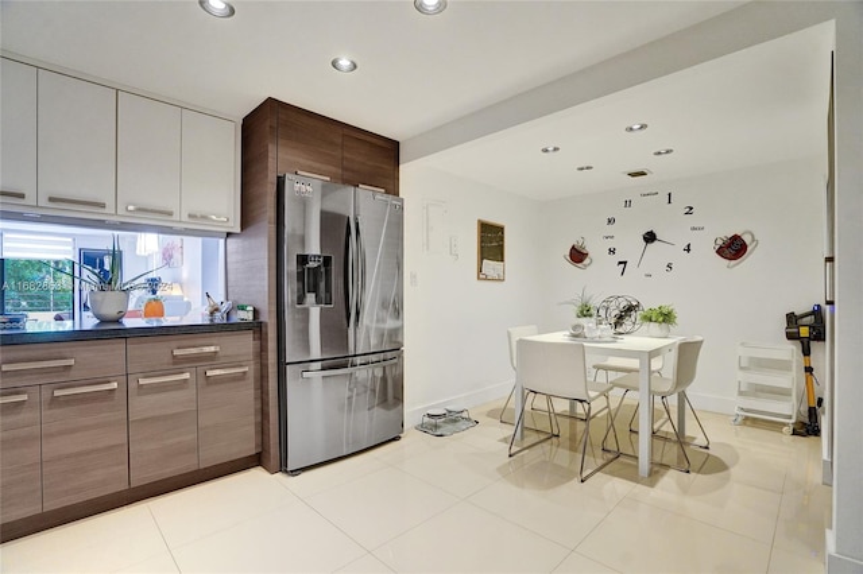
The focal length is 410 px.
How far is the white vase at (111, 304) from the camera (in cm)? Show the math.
Opposite edges: (88, 303), (129, 303)
True size ≈ 24.6 cm
Apparent size = 129 - 88 = 41 px
Depth = focal length × true size / apparent size = 410 × 24.6 / 41 = 246.0 cm
